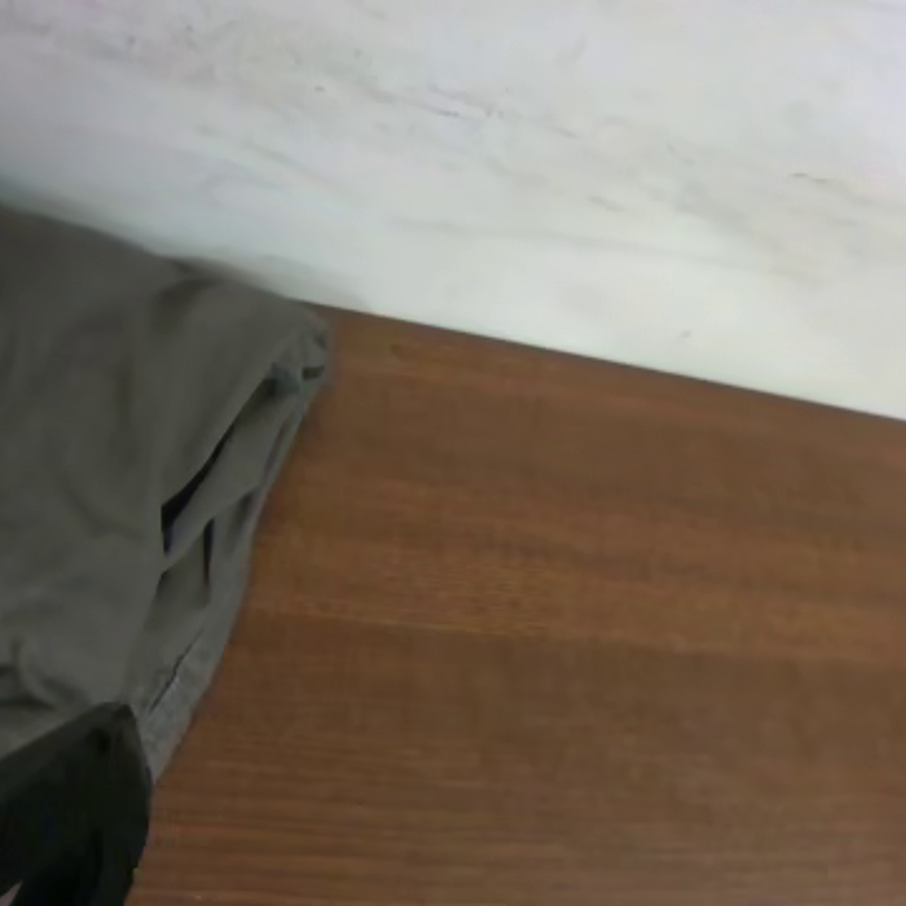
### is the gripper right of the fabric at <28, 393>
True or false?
True

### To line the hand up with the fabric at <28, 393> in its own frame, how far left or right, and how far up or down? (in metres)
Left: 0.175 metres; down: 0.030 metres

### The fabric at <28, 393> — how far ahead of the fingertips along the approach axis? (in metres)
About 0.184 metres

